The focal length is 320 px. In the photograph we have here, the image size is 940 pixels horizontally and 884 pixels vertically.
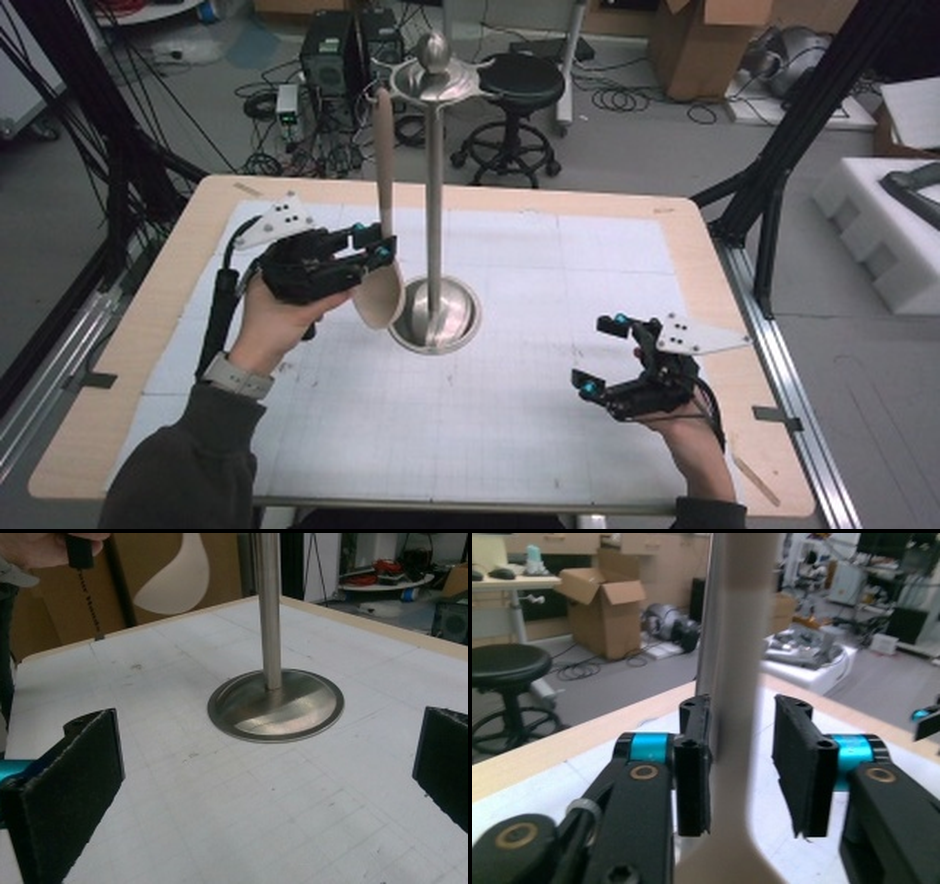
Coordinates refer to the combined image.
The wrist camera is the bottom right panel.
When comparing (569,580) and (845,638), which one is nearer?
(569,580)

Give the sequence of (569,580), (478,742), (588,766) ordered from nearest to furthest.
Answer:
(588,766) < (478,742) < (569,580)

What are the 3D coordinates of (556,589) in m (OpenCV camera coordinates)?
(-1.054, -0.839, 2.240)

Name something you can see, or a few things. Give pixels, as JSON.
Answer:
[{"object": "smooth beige spoon", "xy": [735, 679]}]

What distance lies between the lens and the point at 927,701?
2.23m

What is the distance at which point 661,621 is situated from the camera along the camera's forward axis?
2.53 metres

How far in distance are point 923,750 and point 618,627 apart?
203.9 cm

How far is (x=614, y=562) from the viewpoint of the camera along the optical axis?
2.34 m

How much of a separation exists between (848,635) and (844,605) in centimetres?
116.3

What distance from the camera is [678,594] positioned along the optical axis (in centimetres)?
315.2

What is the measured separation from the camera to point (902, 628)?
3133 mm

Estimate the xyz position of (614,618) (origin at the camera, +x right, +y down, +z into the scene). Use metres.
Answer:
(-0.616, -0.607, 2.149)

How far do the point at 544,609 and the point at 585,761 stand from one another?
2378 millimetres

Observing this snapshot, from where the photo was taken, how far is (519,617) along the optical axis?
1.72 metres

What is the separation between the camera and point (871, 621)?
3.36 m

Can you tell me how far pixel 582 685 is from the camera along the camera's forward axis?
191.3 centimetres

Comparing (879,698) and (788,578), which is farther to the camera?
(788,578)

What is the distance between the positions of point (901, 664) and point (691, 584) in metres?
2.15
